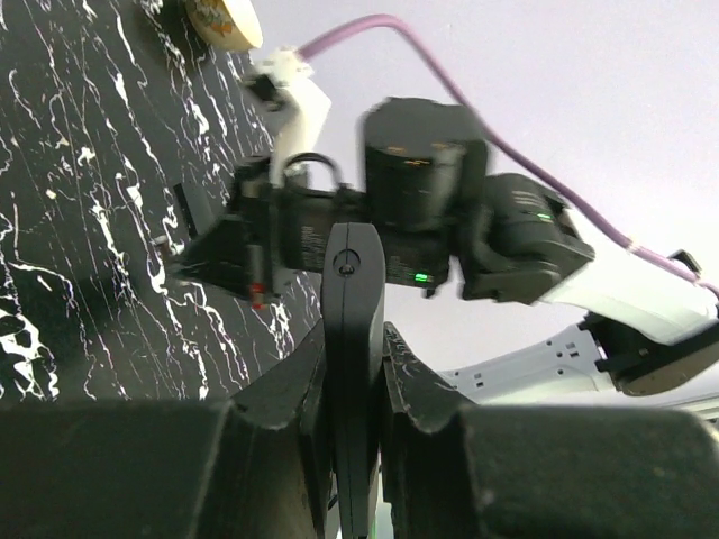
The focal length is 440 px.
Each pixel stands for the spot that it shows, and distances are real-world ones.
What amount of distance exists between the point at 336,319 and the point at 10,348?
9.39 inches

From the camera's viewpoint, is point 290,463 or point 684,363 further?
point 684,363

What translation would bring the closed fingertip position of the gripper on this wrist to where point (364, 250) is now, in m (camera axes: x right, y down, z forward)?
(0.003, -0.024, -0.054)

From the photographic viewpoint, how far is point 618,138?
0.720m

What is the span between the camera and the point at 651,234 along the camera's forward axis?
73.8cm

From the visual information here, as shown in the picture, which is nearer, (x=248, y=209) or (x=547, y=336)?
(x=248, y=209)

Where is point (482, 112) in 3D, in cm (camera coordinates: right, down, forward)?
(21.1, -27.9, 75.6)

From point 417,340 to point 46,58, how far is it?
710mm

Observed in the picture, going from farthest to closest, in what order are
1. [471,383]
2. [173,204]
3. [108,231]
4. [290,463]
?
[471,383], [173,204], [108,231], [290,463]

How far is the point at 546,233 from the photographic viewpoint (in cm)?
26.4

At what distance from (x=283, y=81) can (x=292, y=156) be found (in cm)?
4.4

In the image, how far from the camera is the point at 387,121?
0.228 m

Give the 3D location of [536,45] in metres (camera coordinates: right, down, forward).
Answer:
(0.291, -0.380, 0.721)

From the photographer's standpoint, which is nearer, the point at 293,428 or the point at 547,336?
the point at 293,428

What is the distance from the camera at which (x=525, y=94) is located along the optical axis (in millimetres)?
738

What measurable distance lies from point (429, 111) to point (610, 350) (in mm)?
332

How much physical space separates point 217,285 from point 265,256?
0.070m

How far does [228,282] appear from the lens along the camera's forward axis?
1.077 ft

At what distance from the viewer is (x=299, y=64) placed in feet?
0.817

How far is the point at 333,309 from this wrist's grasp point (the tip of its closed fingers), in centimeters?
6.3

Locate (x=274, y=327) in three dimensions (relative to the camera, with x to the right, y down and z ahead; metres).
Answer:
(-0.104, 0.065, 0.528)

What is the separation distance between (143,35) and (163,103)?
76mm

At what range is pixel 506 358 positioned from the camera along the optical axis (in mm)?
491

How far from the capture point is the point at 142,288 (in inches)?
13.39

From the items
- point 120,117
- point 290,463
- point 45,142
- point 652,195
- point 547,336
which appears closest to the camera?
point 290,463

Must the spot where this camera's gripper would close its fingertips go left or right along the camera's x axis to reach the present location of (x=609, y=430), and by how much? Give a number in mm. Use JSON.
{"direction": "right", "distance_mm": 21}

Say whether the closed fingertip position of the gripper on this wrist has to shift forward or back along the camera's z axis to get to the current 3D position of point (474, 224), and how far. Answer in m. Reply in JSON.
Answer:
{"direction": "forward", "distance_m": 0.106}
